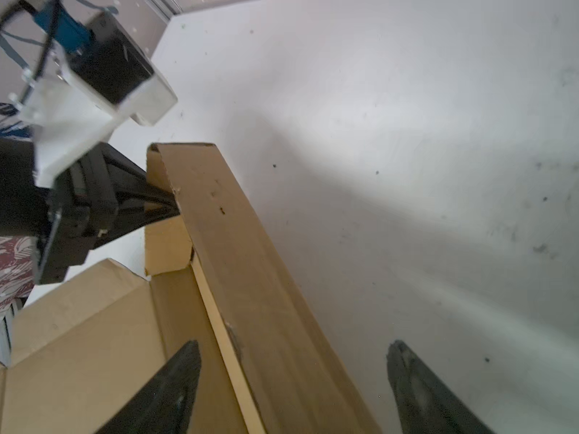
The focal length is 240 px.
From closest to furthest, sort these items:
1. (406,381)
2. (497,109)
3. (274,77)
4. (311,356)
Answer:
(406,381), (311,356), (497,109), (274,77)

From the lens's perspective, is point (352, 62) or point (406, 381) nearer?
point (406, 381)

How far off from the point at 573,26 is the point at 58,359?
468mm

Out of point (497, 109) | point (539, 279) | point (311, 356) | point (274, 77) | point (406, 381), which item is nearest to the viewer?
point (406, 381)

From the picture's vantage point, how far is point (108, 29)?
126 millimetres

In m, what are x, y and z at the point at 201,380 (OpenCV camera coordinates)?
(-0.076, 0.132, 0.214)

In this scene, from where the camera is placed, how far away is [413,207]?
19.9 centimetres

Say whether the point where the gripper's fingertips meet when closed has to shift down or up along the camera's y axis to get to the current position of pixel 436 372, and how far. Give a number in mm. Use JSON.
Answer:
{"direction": "down", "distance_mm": 50}

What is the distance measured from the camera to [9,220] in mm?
143

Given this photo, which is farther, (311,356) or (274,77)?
(274,77)

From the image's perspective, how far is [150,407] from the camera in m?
0.065

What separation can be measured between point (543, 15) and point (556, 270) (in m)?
0.190

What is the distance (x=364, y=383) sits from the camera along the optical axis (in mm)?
184

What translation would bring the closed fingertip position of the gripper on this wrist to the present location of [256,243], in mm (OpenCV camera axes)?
(-23, -32, 70)

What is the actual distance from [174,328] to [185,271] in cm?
6.1

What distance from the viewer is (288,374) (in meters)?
0.119

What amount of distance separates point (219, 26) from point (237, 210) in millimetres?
424

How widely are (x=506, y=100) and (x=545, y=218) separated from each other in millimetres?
91

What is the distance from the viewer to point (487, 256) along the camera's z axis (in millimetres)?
167

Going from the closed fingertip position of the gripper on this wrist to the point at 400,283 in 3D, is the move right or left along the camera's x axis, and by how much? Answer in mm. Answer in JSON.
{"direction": "right", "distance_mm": 86}

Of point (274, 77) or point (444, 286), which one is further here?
point (274, 77)

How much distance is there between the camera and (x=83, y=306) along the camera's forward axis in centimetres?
22.8

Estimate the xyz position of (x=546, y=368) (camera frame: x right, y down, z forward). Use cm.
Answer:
(15.1, 8.3, 14.0)

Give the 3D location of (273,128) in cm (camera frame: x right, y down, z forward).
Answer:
(-2.0, -10.4, 30.3)

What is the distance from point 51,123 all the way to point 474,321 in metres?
0.284

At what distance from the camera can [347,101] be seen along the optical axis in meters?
0.258

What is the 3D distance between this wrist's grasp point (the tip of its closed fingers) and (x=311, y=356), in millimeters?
41
